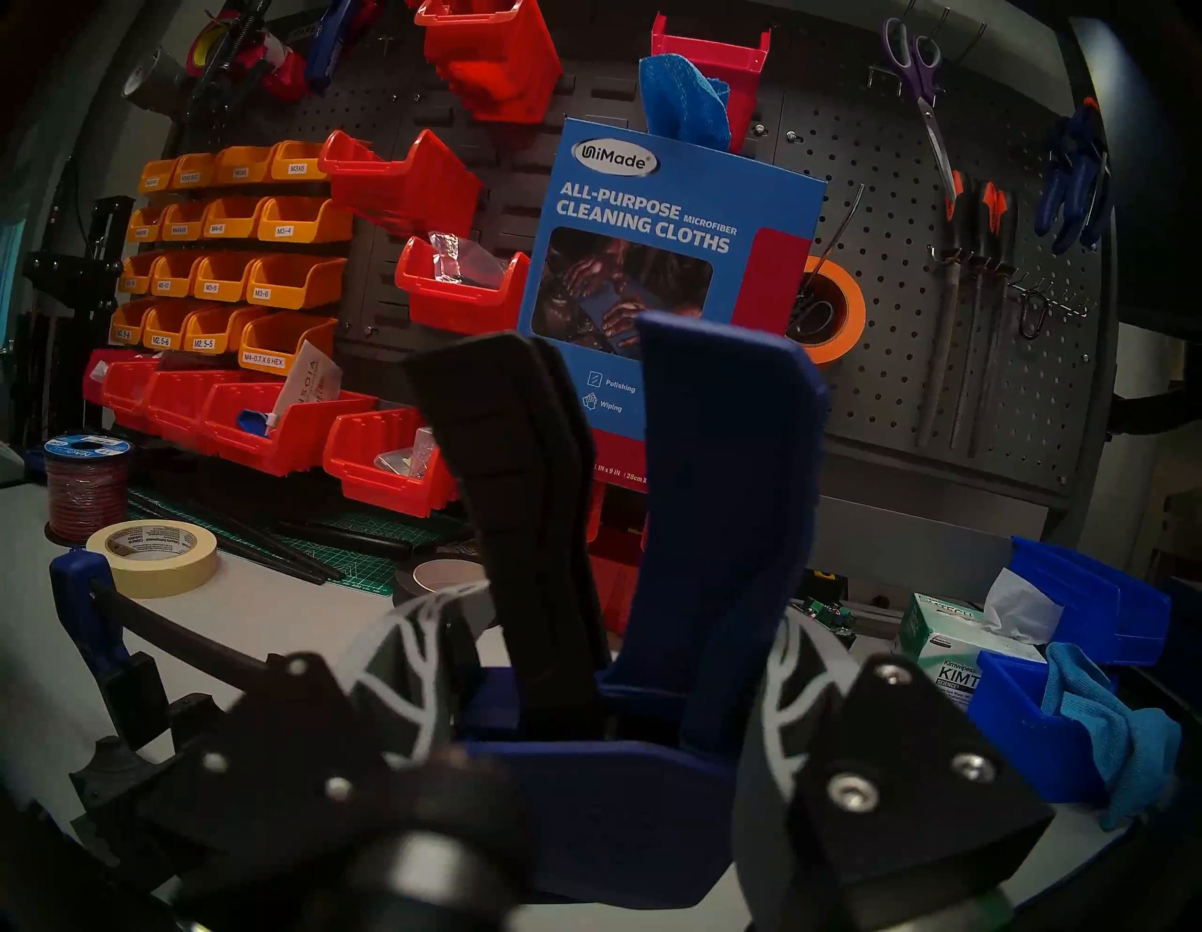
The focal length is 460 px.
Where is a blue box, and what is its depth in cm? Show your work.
Position in the image: (653, 221)
Edges: (607, 481), (698, 146)
Size in pixels = sqrt((698 - 607)**2 + (481 - 146)**2) = 347 px
Actual size ~ 23.3 cm
Distance = focal length * actual size / size in pixels = 460 * 23.3 / 347 = 30.9 cm
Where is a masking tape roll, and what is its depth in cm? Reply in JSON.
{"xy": [148, 570], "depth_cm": 29.2}
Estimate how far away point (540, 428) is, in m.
0.077
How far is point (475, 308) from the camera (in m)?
0.372
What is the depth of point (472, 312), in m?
0.376
